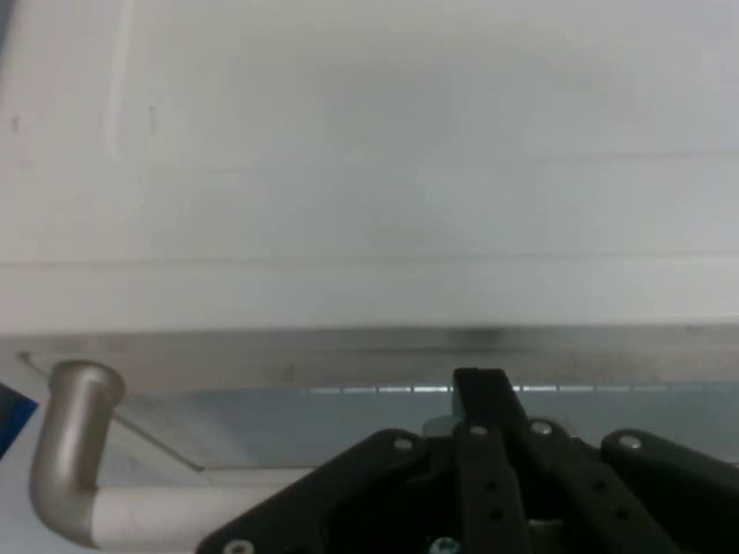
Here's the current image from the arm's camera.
measured depth of point [440, 129]: 22.6 centimeters
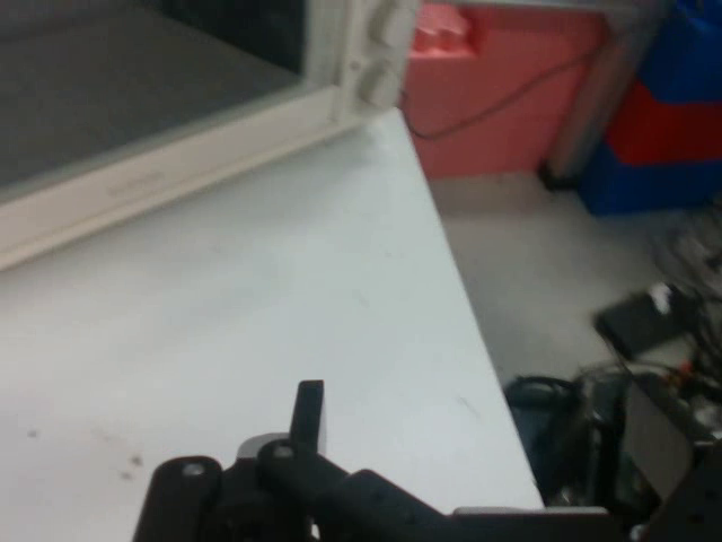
measured depth of point [477, 333]: 56.5 centimeters
